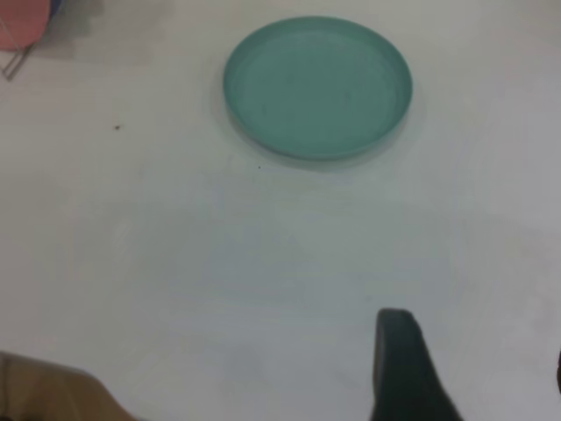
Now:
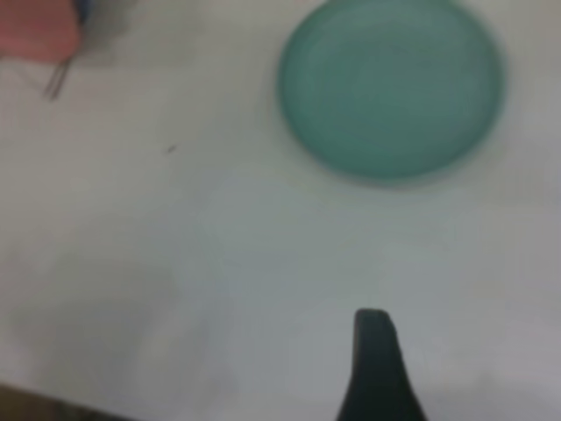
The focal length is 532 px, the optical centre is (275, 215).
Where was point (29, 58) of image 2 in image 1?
out of view
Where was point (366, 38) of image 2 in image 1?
[301, 58]
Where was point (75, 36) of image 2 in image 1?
[43, 25]
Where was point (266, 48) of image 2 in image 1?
[215, 58]
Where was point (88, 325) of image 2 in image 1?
[19, 273]
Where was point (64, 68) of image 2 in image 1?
[22, 56]
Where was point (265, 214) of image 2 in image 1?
[206, 184]
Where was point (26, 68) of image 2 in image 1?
out of view
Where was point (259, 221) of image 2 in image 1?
[201, 189]
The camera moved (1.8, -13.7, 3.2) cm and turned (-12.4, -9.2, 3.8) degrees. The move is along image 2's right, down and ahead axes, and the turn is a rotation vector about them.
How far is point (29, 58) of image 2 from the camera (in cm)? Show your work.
Same point in image 1: out of view, so can't triangulate
Depth by eye ≈ 55.6 cm
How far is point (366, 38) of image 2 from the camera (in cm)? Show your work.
Same point in image 1: (301, 58)
Lens distortion: small
With the camera's turn undone = (301, 58) rotated by (12.4, 9.2, -3.8) degrees = (379, -88)
Shift in y = -88 - 38 = -126 px
Pixels from centre = -88 - 215 = -303 px
Depth = (focal length * move down - pixels from centre * move ahead) / shift = (532 * (-13.7) - (-303) * 3.2) / (-126) = (-7288.4 - (-969.6)) / (-126) = -6318.8 / (-126) = 50.1 cm
